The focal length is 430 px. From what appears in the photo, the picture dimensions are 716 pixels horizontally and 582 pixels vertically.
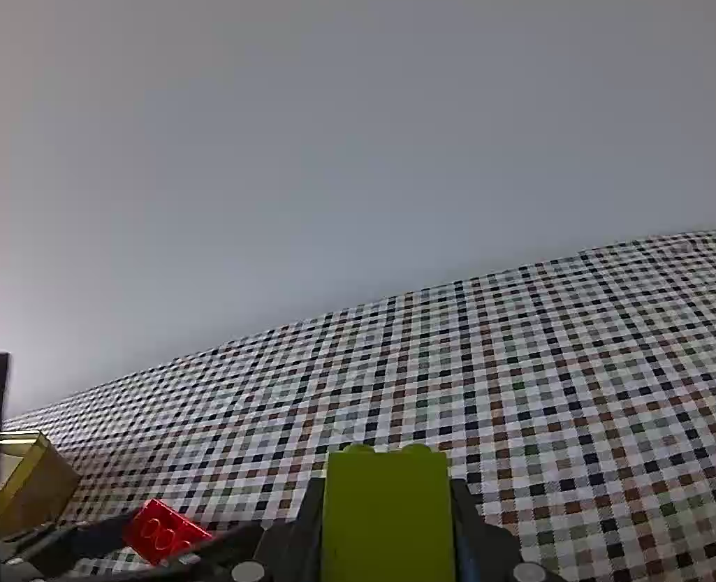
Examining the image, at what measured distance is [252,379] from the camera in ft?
1.35

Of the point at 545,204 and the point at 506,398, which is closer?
the point at 506,398

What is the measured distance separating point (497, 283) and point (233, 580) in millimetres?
409

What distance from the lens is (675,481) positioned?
172 mm

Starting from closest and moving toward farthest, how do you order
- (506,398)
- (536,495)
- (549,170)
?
(536,495), (506,398), (549,170)

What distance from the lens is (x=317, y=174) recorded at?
1.331ft

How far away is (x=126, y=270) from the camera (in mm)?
463

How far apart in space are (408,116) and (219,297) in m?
0.28

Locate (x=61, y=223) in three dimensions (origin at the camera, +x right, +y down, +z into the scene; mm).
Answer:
(-364, -104, 439)

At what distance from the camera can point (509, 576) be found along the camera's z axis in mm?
66

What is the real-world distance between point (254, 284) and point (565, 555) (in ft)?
1.29

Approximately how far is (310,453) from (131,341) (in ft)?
1.13

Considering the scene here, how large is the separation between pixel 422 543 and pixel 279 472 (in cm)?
21.8

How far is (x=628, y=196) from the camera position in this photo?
0.38 meters

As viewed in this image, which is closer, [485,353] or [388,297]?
[485,353]

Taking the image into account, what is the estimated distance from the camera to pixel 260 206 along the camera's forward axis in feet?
1.39

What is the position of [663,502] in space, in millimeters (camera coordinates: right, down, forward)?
(164, 103, 164)

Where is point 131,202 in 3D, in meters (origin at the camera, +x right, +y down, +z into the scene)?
(-0.249, -0.109, 0.427)

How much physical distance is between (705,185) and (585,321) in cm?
25.1

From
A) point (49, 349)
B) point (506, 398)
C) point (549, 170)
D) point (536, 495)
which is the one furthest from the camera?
point (49, 349)

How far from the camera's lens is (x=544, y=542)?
17.4cm

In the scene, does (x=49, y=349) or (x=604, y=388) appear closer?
(x=604, y=388)

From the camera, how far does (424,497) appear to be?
3.86 inches
